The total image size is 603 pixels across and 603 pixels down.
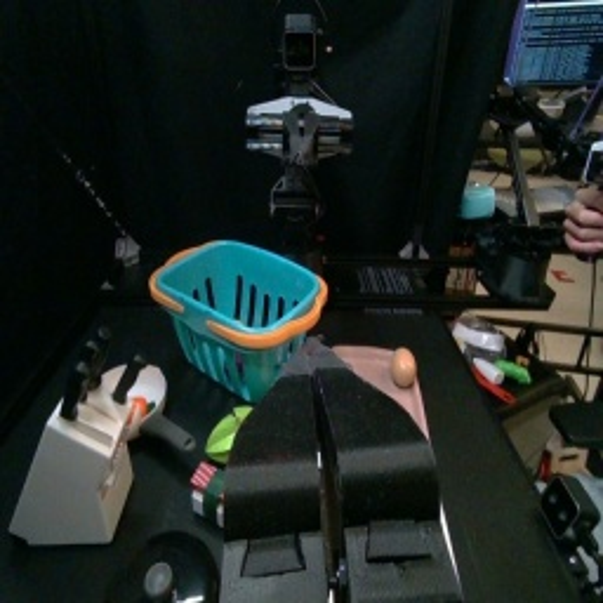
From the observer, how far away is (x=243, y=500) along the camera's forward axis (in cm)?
7.0

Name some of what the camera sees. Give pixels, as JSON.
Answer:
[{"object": "board", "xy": [378, 359]}]

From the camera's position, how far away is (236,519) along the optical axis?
7.0cm

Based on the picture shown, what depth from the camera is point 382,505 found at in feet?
0.232
